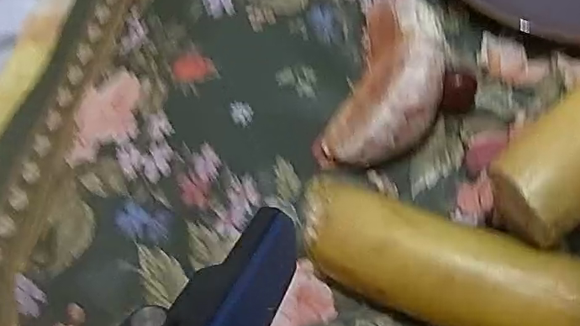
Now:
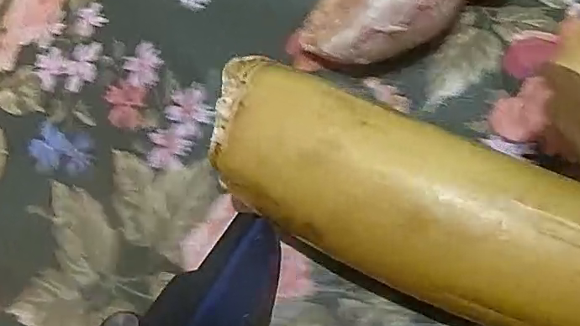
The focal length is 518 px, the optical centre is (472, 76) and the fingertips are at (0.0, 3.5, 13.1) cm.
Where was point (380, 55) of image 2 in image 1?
[378, 159]
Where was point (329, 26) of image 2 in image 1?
[342, 137]
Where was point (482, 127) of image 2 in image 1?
[450, 205]
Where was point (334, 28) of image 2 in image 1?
[345, 139]
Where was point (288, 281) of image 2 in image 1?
[319, 307]
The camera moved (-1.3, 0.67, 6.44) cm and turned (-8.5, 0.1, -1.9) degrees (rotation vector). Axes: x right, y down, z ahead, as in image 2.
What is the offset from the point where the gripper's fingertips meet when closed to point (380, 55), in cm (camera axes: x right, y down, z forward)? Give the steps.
Same point in image 1: (378, 159)
Lens distortion: too large to triangulate
Depth ≈ 13.9 cm
Right of the camera = (x - centre x) × depth / focal length = (380 - 472) × 13.9 / 518 = -2.5 cm
Down from the camera = (y - centre y) × depth / focal length = (55 - 76) × 13.9 / 518 = -0.6 cm
From the fingertips = (right, down, depth) - fingertips = (-2.5, -0.6, 13.9) - (0.0, 3.5, 13.1) = (-2.5, -4.1, 0.8) cm
Between the fingers? no
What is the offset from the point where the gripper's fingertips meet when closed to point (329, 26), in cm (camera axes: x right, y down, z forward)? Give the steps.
Same point in image 1: (342, 137)
Lens distortion: too large to triangulate
Depth ≈ 13.9 cm
Right of the camera = (x - centre x) × depth / focal length = (329 - 472) × 13.9 / 518 = -3.8 cm
Down from the camera = (y - centre y) × depth / focal length = (26 - 76) × 13.9 / 518 = -1.3 cm
From the fingertips = (right, down, depth) - fingertips = (-3.8, -1.3, 13.9) - (0.0, 3.5, 13.1) = (-3.8, -4.8, 0.8) cm
Between the fingers? no
